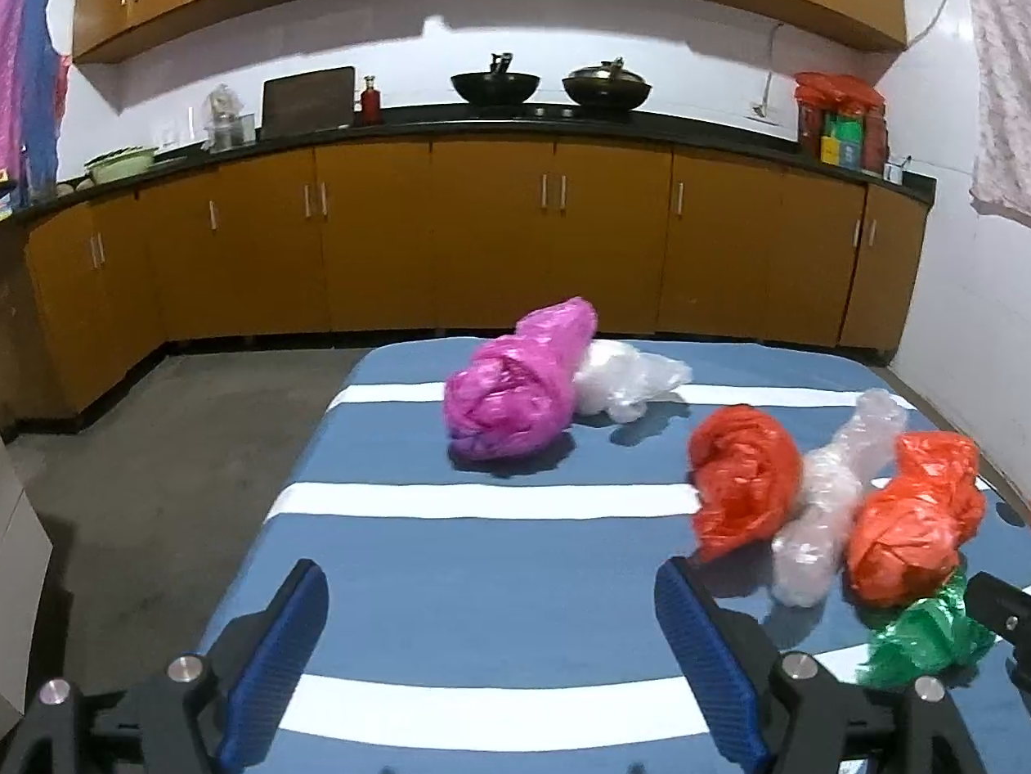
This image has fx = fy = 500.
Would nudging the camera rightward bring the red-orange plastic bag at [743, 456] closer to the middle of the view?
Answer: Yes.
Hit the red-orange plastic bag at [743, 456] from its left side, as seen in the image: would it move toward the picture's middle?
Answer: No.
